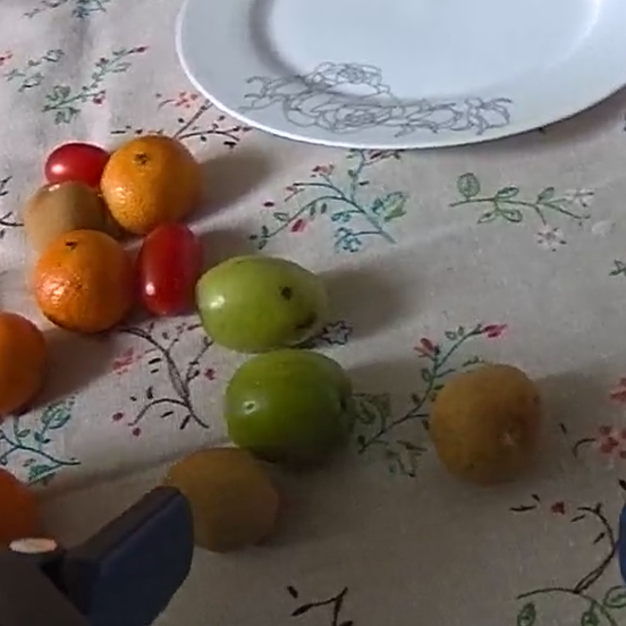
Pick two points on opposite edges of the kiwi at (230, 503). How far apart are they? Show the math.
Real size ≈ 2.6 cm
Opposite edges: (203, 450), (253, 546)
Size in the image = sqrt((253 - 203)^2 + (546 - 450)^2) = 108 px
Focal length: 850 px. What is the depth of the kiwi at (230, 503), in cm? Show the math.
Depth = focal length * real size / size in the image = 850 * 2.6 / 108 = 20.5 cm
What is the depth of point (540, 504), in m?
0.20
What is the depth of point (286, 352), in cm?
21.4
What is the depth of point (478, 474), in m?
0.20
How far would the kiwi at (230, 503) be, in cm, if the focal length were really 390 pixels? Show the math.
Depth = focal length * real size / size in the image = 390 * 2.6 / 108 = 9.4 cm
